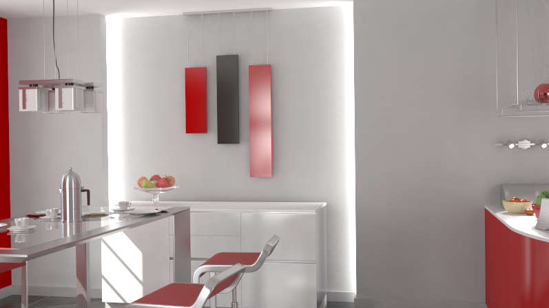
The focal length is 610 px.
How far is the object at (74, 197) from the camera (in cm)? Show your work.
Edges: (70, 167), (73, 221)
Physical size ≈ 28.9 cm
Size in pixels = √((73 - 70)² + (221 - 167)²) = 54 px
Depth = focal length · physical size / size in pixels = 610 · 28.9 / 54 = 326.5 cm
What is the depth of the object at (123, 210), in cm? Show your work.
Edges: (112, 209), (135, 209)
Physical size ≈ 14.0 cm
Size in pixels = 135 - 112 = 23 px
Depth = focal length · physical size / size in pixels = 610 · 14.0 / 23 = 371.3 cm
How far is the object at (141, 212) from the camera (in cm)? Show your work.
Edges: (125, 211), (160, 212)
Physical size ≈ 20.3 cm
Size in pixels = √((160 - 125)² + (212 - 211)²) = 35 px
Depth = focal length · physical size / size in pixels = 610 · 20.3 / 35 = 353.8 cm
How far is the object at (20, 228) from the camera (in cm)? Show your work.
Edges: (8, 228), (35, 227)
Physical size ≈ 13.0 cm
Size in pixels = √((35 - 8)² + (228 - 227)²) = 27 px
Depth = focal length · physical size / size in pixels = 610 · 13.0 / 27 = 293.7 cm
